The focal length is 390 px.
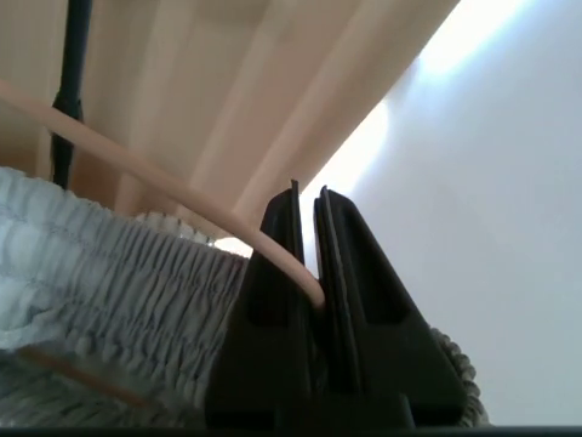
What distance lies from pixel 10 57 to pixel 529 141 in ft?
3.100

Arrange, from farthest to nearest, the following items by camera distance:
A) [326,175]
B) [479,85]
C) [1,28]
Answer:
[326,175] → [479,85] → [1,28]

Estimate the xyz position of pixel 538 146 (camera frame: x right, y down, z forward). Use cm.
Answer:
(47.3, -13.8, 76.7)

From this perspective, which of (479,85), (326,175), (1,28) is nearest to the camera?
(1,28)

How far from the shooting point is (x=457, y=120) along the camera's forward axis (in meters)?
0.881

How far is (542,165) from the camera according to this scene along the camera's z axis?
2.505 feet

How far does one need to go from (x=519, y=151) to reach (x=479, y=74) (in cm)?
18.5

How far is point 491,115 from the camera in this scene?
2.716 ft

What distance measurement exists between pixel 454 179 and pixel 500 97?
187 millimetres

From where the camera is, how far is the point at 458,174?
884mm

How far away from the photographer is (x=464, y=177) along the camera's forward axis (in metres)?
0.875

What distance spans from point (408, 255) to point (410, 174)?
0.655ft

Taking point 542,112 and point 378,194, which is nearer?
point 542,112

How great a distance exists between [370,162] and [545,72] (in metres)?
0.430

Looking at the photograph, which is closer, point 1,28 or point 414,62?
point 1,28

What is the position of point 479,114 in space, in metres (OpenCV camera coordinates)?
(0.396, -0.218, 0.845)

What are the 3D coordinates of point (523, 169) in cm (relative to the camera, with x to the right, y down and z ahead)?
(45.5, -9.6, 78.8)

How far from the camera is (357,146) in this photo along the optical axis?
1097mm

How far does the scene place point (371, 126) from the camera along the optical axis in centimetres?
105.9

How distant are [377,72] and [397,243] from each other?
17.08 inches

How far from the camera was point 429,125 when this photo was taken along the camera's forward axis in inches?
36.72

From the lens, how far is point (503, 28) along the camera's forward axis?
2.640 ft

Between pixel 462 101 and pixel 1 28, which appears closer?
pixel 1 28
